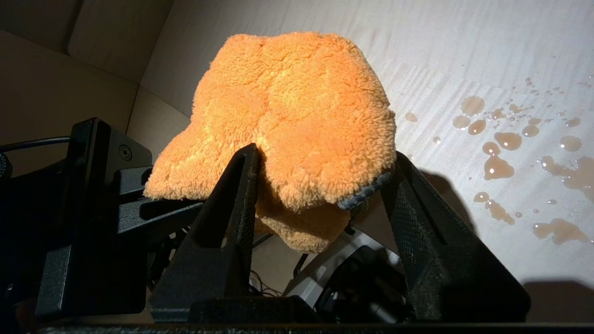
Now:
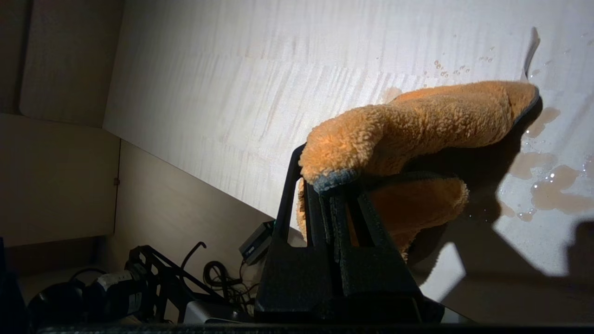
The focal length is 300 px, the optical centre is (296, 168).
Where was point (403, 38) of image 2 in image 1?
[496, 50]
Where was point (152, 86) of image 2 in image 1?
[205, 52]
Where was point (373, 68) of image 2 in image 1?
[457, 74]
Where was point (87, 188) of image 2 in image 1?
hidden
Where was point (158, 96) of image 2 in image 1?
[210, 63]
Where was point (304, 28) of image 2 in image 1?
[387, 22]
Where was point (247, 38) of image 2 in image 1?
[321, 21]
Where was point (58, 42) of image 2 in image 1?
out of view
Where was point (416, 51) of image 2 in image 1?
[508, 65]
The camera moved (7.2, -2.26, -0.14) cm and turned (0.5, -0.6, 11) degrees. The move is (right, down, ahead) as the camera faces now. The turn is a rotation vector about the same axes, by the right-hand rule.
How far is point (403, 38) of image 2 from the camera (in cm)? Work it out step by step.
Same point in image 1: (496, 50)
Lens distortion: small
Without the rotation = (496, 50) rotated by (-0.5, 0.6, -11) degrees = (474, 16)
Parallax in x = 474 - 403 = 71 px
Pixels from centre = 474 - 296 = 178 px
Depth = (focal length * move right - pixels from centre * move ahead) / parallax = (300 * 7.2 - 178 * (-0.14)) / 71 = (2160 - (-24.92)) / 71 = 2184.92 / 71 = 30.8 cm
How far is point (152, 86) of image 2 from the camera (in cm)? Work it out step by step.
Same point in image 1: (205, 52)
Lens distortion: small
Without the rotation = (205, 52) rotated by (-0.5, 0.6, -11) degrees = (189, 74)
Parallax in x = 189 - 152 = 37 px
Pixels from centre = 189 - 296 = -107 px
Depth = (focal length * move right - pixels from centre * move ahead) / parallax = (300 * 7.2 - (-107) * (-0.14)) / 37 = (2160 - 14.98) / 37 = 2145.02 / 37 = 58.0 cm
